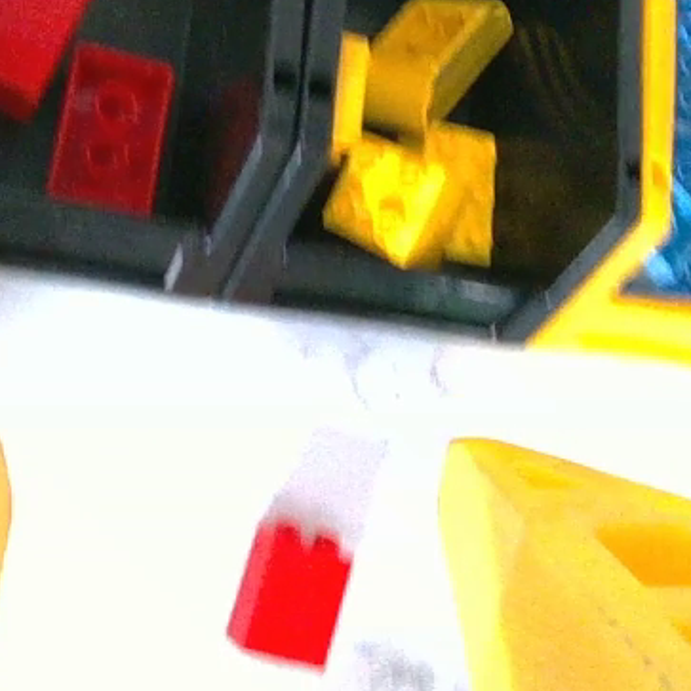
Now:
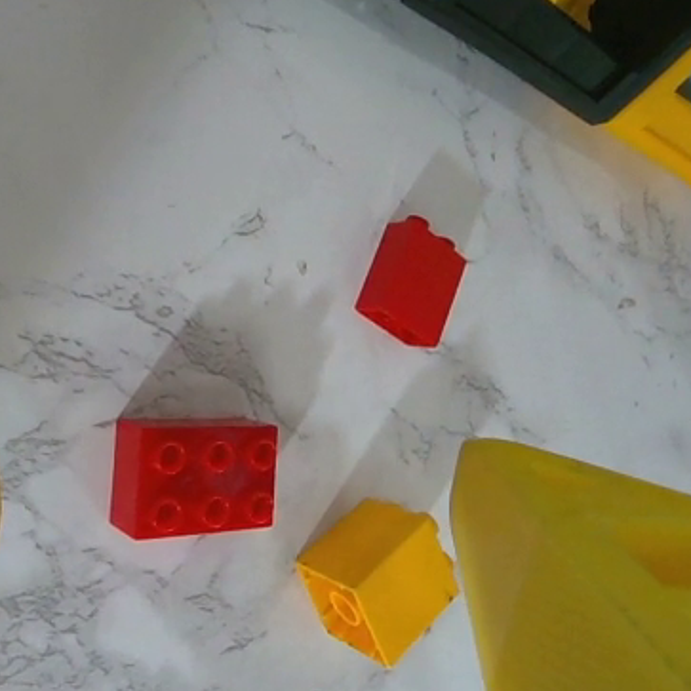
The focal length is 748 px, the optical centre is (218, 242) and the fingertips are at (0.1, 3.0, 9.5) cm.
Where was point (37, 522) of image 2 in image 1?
out of view
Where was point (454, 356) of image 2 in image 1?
[368, 647]
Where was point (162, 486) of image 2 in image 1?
out of view
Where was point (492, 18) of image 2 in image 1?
[331, 292]
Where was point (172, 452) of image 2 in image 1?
out of view
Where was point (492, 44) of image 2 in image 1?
[343, 315]
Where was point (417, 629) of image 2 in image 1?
out of view
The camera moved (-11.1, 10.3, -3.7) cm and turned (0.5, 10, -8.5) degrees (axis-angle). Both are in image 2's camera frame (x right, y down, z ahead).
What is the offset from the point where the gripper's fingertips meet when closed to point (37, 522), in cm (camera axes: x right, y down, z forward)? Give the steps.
Same point in image 1: out of view, so can't triangulate
Depth by eye: about 21.5 cm
Right of the camera = (x - centre x) * depth / focal length = (37 - 218) * 21.5 / 748 = -5.2 cm
Down from the camera = (y - centre y) * depth / focal length = (522 - 242) * 21.5 / 748 = 8.0 cm
Offset = (right, down, depth) - fingertips = (-5.2, 8.0, 21.5) - (0.1, 3.0, 9.5) = (-5.3, 5.0, 12.0) cm
Is that point where the fingertips would close? no
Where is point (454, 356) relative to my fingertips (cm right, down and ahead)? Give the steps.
Same point in image 1: (368, 647)
Lens distortion: small
Corrected for the turn = (368, 647) rotated by (-0.5, -10, 8.5) degrees = (175, 658)
Parallax in y = 658 - 356 = 302 px
Pixels from centre = 658 - 242 = 416 px
Depth = (focal length * move down - pixels from centre * move ahead) / parallax = (748 * 10.3 - 416 * (-3.7)) / 302 = (7704.4 - (-1539.2)) / 302 = 9243.6 / 302 = 30.6 cm
Right of the camera = (x - centre x) * depth / focal length = (454 - 218) * 30.6 / 748 = 9.7 cm
Down from the camera = (y - centre y) * depth / focal length = (356 - 242) * 30.6 / 748 = 4.7 cm
Offset = (right, down, depth) - fingertips = (9.7, 4.7, 30.6) - (0.1, 3.0, 9.5) = (9.6, 1.7, 21.1) cm
Is that point where the fingertips would close? no
